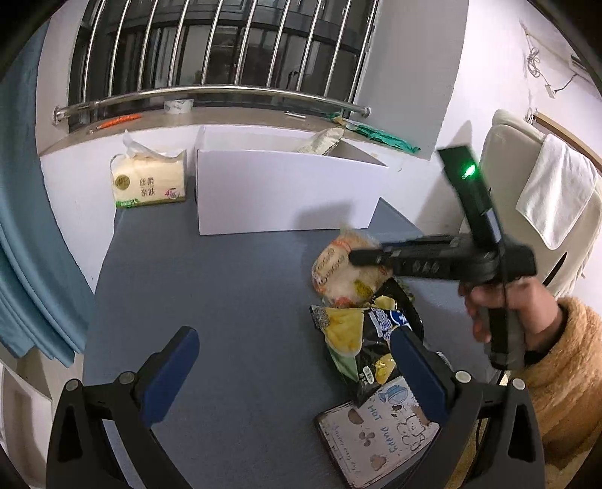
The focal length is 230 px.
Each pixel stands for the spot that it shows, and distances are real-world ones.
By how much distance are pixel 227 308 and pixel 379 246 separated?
17.1 cm

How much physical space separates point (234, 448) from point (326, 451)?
0.07 meters

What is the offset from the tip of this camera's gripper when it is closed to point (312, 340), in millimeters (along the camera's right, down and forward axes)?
(15, 41, 79)

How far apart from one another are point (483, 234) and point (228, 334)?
22.8 cm

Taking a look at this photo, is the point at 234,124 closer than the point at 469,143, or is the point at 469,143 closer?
the point at 234,124

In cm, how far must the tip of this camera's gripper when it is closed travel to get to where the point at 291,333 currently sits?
8.8

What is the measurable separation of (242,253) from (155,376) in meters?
0.23

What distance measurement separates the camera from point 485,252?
127mm

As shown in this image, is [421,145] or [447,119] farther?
[421,145]

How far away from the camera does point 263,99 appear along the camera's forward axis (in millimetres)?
820

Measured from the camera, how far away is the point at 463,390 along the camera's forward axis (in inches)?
2.11

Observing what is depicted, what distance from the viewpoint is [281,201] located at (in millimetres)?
304

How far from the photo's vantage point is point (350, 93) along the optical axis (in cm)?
90.6

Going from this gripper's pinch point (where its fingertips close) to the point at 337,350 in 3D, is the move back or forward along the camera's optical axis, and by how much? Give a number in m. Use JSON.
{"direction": "forward", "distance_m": 0.039}

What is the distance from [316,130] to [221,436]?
60.6 cm

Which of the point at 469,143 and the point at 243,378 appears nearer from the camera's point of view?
the point at 243,378

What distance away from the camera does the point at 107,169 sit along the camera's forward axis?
0.34 meters

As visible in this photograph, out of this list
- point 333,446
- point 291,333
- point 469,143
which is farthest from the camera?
point 469,143

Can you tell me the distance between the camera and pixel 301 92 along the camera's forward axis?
759 millimetres

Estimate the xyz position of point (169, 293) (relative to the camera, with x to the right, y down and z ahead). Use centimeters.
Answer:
(-13.2, 3.5, 21.4)

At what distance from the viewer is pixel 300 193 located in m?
0.30

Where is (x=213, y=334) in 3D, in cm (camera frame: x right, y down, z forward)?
(-7.4, 6.7, 19.2)

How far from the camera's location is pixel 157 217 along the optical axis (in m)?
0.31

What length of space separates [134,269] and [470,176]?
0.34 metres

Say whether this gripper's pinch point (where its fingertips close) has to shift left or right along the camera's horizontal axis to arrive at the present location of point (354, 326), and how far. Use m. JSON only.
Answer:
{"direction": "right", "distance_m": 0.045}

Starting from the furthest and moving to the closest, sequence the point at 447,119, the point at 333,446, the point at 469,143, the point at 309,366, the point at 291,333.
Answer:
the point at 469,143
the point at 447,119
the point at 291,333
the point at 309,366
the point at 333,446

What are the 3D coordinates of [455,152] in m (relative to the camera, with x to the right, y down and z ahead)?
(0.116, -0.078, 0.124)
